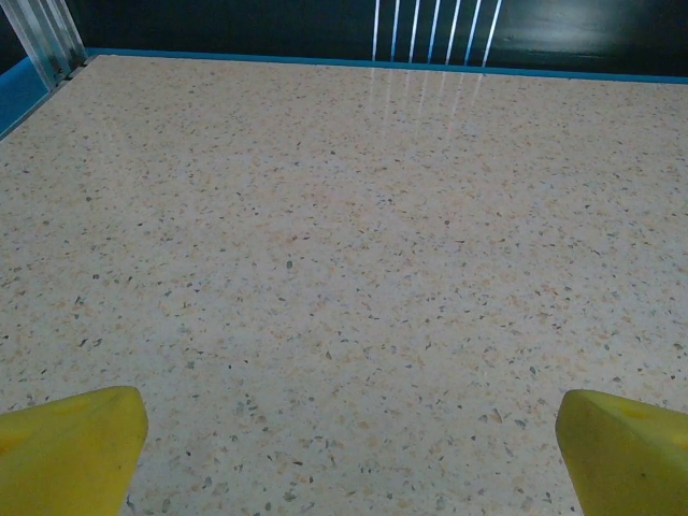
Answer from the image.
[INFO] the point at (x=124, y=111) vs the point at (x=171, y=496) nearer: The point at (x=171, y=496)
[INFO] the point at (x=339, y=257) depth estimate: 22.5 cm
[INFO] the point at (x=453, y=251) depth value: 23.0 cm
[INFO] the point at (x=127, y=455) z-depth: 8.9 cm
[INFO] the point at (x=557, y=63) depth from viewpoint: 41.4 cm
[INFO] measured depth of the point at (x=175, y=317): 19.8 cm
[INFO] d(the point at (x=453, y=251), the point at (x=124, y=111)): 27.4 cm
